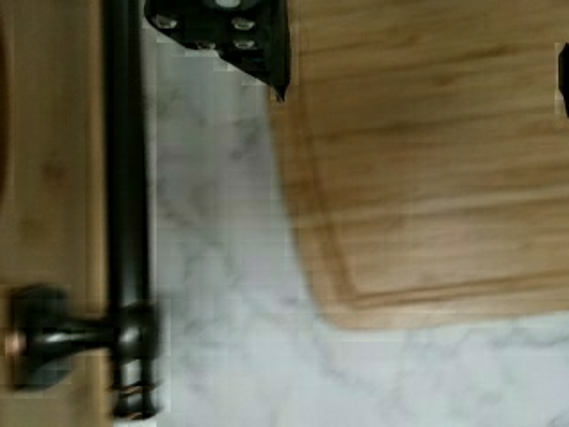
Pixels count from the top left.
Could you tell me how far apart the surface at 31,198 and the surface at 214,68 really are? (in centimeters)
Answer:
15.5
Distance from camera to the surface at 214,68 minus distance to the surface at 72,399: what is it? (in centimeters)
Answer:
7.0
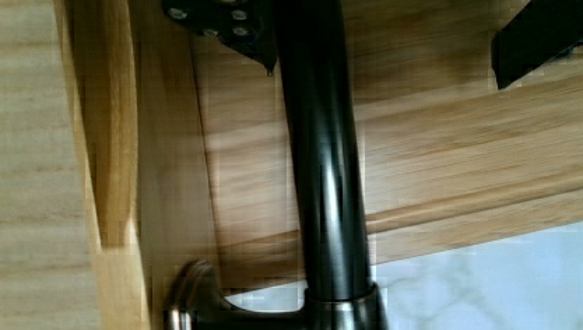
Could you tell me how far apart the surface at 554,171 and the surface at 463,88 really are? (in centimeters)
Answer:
6.2
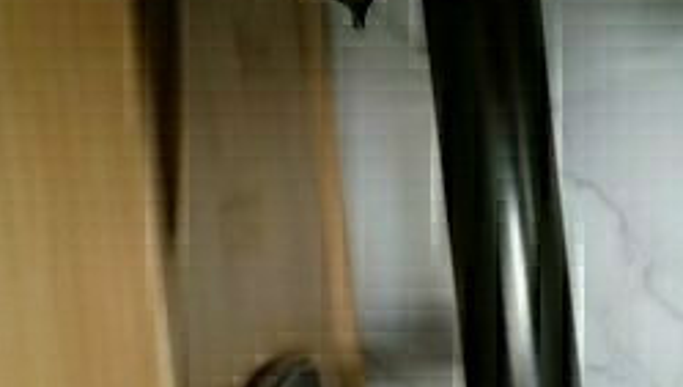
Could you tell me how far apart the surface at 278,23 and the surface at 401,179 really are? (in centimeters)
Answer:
6.7
